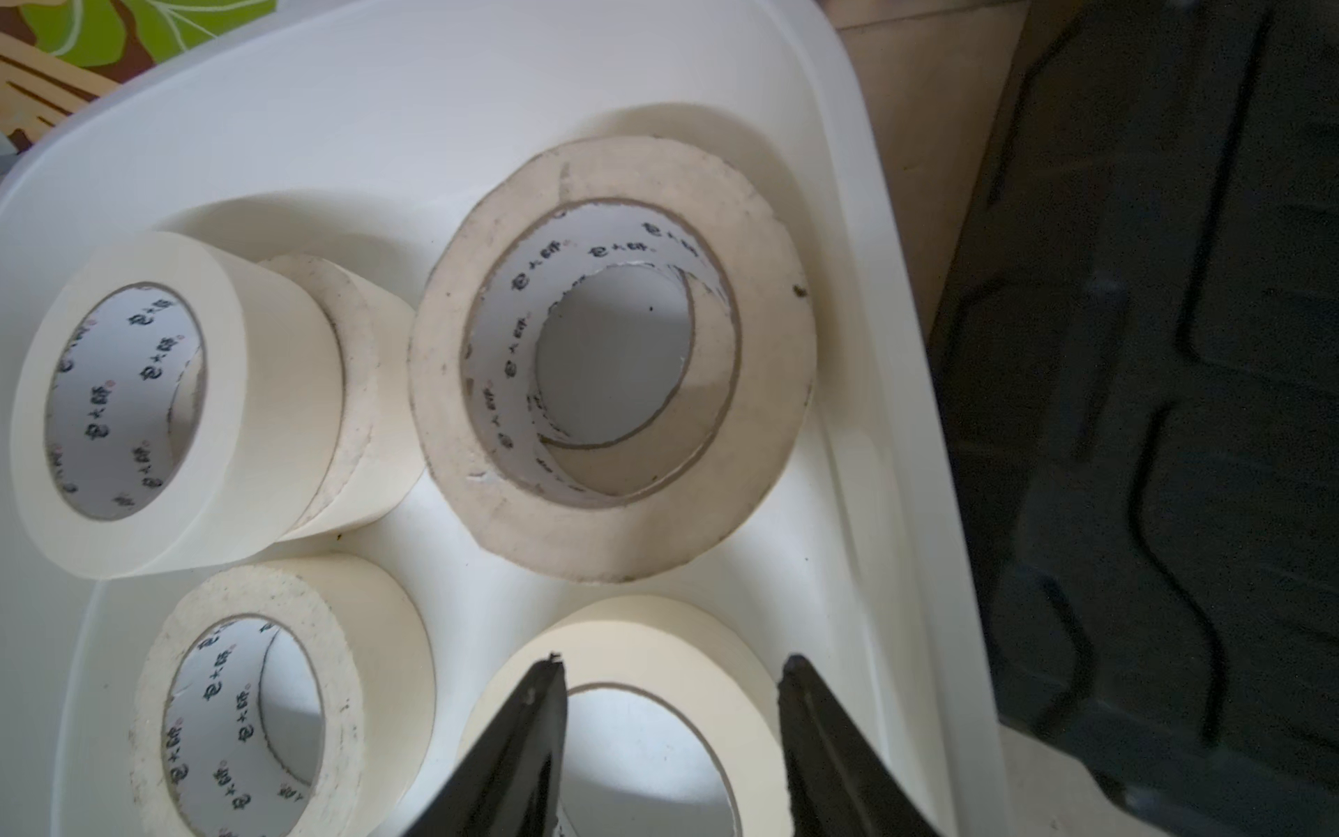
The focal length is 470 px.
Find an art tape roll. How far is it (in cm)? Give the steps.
Pixel: (211, 782)
Endpoints: (136, 696), (434, 696)
Apparent span = 434 - 136 = 298 px
Actual span ≈ 12.1 cm
Depth = focal length · actual span / apparent span = 470 · 12.1 / 298 = 19.1 cm
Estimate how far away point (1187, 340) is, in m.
0.097
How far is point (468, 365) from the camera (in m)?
0.138
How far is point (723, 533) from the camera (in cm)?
11.5
